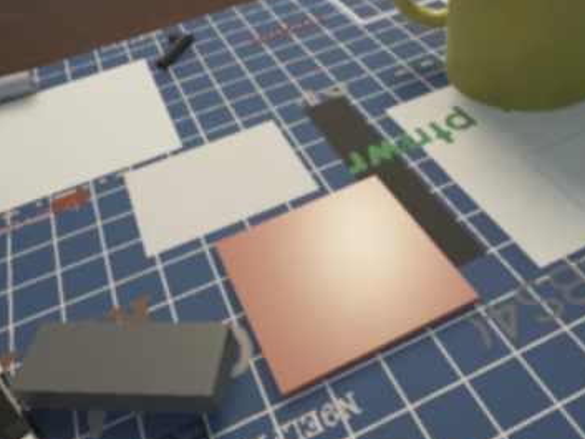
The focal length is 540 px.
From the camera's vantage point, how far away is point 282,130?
0.934 feet

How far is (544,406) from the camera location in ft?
0.530

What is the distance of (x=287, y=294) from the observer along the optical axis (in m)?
0.205

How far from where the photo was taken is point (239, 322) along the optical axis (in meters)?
0.204

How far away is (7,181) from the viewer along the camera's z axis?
29.3 centimetres

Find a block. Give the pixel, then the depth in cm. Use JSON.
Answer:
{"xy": [128, 366], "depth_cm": 18.3}

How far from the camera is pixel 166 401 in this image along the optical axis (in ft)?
0.582

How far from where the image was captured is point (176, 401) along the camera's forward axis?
177 mm

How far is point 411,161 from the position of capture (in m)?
0.251

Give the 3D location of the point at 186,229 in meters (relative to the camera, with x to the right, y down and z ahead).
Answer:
(-0.046, 0.004, 0.245)

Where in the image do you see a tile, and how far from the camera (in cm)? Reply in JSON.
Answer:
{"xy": [338, 282], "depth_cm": 20.4}

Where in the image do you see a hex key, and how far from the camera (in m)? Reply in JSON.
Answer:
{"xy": [176, 48], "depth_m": 0.355}

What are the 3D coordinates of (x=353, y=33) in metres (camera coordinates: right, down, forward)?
(0.040, -0.119, 0.344)
